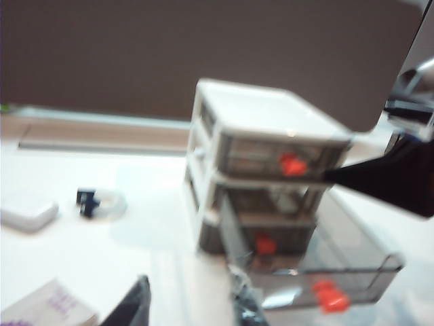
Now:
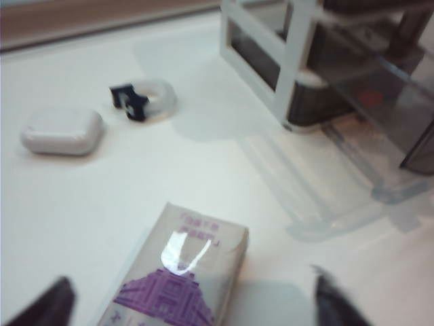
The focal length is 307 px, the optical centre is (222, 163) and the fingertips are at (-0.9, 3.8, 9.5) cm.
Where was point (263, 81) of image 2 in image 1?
[195, 213]
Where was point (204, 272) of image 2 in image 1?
out of view
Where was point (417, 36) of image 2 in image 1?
[314, 207]
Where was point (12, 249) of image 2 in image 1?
out of view
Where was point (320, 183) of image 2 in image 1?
[197, 304]
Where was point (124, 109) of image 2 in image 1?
[80, 206]
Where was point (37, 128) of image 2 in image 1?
[7, 203]
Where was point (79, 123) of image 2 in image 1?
[37, 208]
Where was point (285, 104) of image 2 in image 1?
[198, 233]
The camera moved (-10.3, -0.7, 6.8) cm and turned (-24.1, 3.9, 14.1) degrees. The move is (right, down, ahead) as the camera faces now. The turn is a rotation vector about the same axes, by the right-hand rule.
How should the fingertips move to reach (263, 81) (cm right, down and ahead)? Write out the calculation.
Match in image 1: (195, 213)
Lens distortion: small
With the camera's turn undone = (195, 213) rotated by (24.1, -3.9, -14.1) degrees = (170, 91)
Parallax in x = 170 - 263 = -93 px
Pixels from centre = 170 - 222 = -52 px
Depth = (focal length * move right - pixels from centre * move ahead) / parallax = (307 * (-10.3) - (-52) * 6.8) / (-93) = (-3162.1 - (-353.6)) / (-93) = -2808.5 / (-93) = 30.2 cm
Right of the camera = (x - centre x) * depth / focal length = (263 - 222) * 30.2 / 307 = 4.0 cm
Down from the camera = (y - centre y) * depth / focal length = (81 - 163) * 30.2 / 307 = -8.1 cm
Offset = (right, down, depth) - fingertips = (4.0, -8.1, 30.2) - (-0.9, 3.8, 9.5) = (4.9, -11.9, 20.7) cm
Would the fingertips close on that exact spot? no
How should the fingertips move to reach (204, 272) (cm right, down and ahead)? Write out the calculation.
Match in image 1: out of view, so can't triangulate
Depth by eye ~ 15.8 cm
Right of the camera = (x - centre x) * depth / focal length = (204 - 222) * 15.8 / 307 = -0.9 cm
Down from the camera = (y - centre y) * depth / focal length = (272 - 163) * 15.8 / 307 = 5.6 cm
Offset = (right, down, depth) - fingertips = (-0.9, 5.6, 15.8) - (-0.9, 3.8, 9.5) = (0.0, 1.8, 6.3) cm
Would the fingertips close on that exact spot? no
